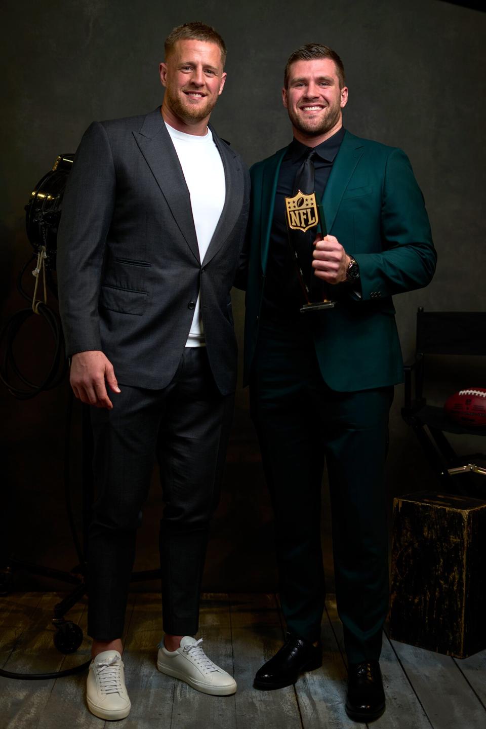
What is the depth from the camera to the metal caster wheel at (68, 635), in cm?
238.3
